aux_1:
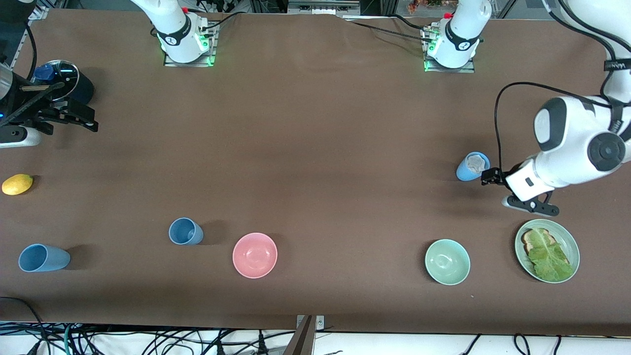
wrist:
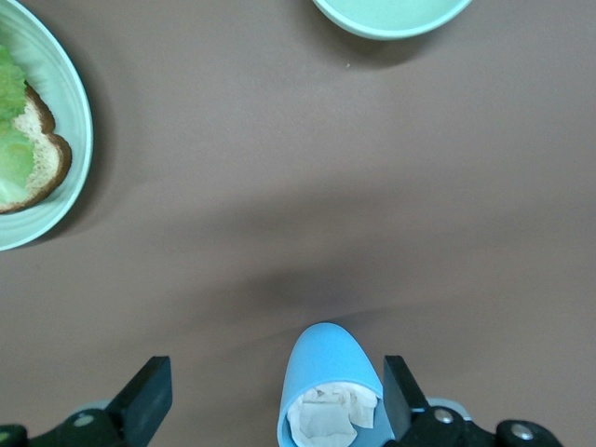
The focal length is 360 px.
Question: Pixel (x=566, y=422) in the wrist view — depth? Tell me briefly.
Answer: Approximately 36.0 cm.

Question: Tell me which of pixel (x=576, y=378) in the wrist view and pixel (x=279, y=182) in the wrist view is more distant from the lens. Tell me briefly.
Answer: I think pixel (x=576, y=378) in the wrist view.

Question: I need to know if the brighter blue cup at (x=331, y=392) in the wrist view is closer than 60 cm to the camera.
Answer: Yes.

